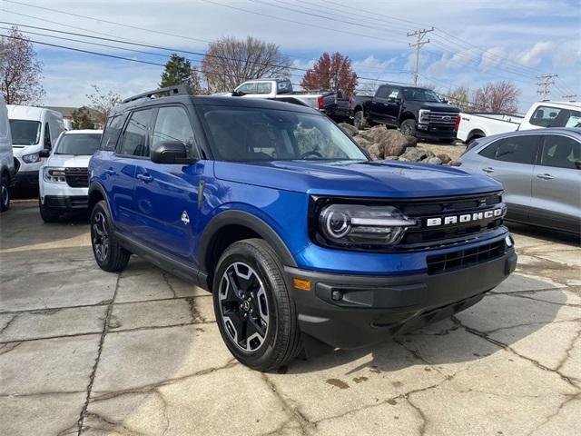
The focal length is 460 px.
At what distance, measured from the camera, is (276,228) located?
8.79ft

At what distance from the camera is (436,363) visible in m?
3.14

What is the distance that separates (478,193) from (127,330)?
2846 millimetres

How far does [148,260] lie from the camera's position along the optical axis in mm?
4277

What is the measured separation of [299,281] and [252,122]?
1.77 m

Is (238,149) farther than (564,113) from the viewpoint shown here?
No

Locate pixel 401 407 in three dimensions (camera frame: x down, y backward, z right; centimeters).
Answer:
(108, -261, 63)

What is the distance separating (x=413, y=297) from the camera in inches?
95.3

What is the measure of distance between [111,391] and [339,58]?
58127 millimetres

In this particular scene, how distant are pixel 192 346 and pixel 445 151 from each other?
1294 centimetres

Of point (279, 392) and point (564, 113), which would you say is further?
point (564, 113)

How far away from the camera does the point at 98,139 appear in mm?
9781

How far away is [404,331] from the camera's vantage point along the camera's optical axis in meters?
2.70

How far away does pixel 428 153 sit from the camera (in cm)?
1296

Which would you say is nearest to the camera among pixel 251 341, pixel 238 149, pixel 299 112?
pixel 251 341

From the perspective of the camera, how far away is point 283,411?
2580 mm

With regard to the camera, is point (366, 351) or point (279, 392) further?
point (366, 351)

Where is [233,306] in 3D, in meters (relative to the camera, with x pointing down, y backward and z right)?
(0.60, -3.10, -0.38)

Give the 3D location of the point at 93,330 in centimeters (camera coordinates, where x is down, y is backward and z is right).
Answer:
(91, -374, -160)

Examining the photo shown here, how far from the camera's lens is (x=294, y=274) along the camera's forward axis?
2551 mm

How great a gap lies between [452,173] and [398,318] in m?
1.15

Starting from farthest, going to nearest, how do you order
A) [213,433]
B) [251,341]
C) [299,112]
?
[299,112] > [251,341] > [213,433]

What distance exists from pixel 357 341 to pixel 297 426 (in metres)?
0.55
